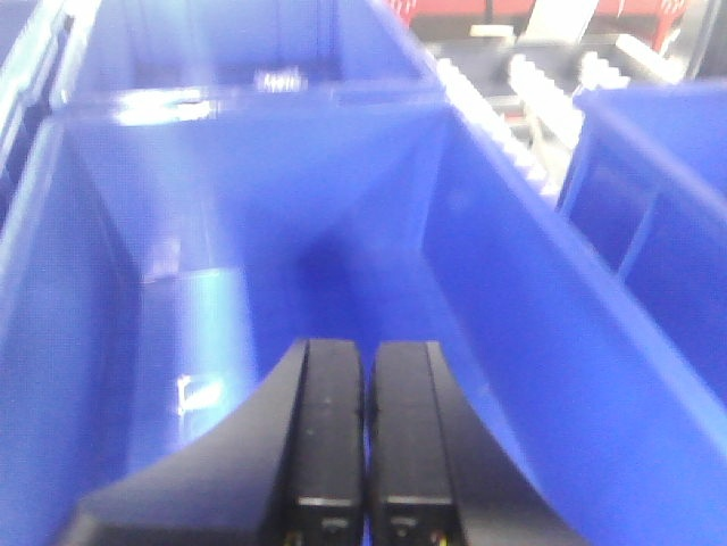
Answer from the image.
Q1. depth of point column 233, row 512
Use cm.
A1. Estimated at 6.2 cm.

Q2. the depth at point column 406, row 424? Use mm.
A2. Roughly 90 mm.

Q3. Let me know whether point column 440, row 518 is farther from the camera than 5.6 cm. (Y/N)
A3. Y

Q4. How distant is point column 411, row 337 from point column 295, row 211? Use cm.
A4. ~16.2 cm

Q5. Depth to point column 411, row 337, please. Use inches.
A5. Close to 20.3 in.

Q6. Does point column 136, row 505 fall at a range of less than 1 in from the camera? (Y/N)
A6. N

